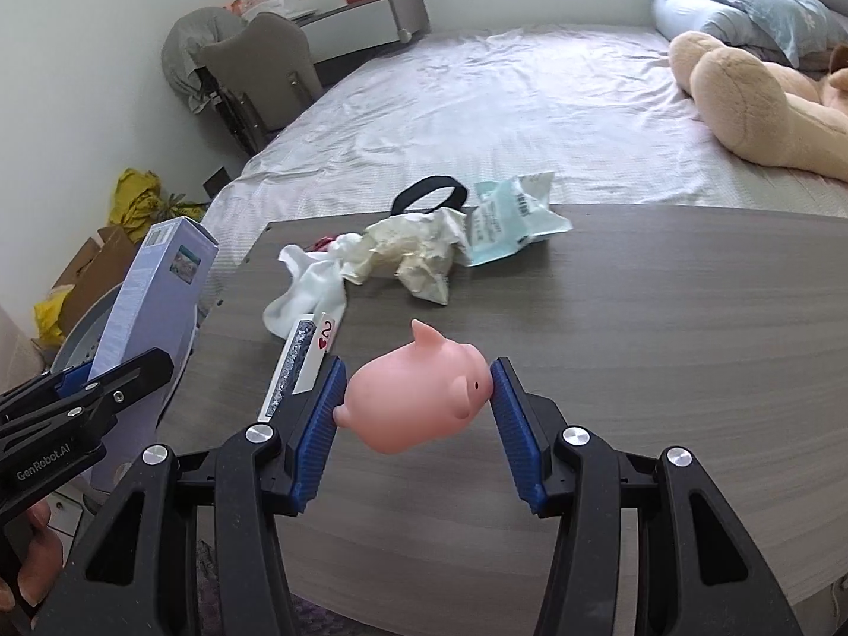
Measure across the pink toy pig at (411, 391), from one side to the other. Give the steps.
Real span: about 3.2 cm
Edge pixels: (379, 357), (450, 434)
Span in pixels = sqrt((450 - 379)^2 + (434 - 357)^2) = 105 px
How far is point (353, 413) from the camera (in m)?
0.101
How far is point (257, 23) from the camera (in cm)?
90.6
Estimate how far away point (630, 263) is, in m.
0.227
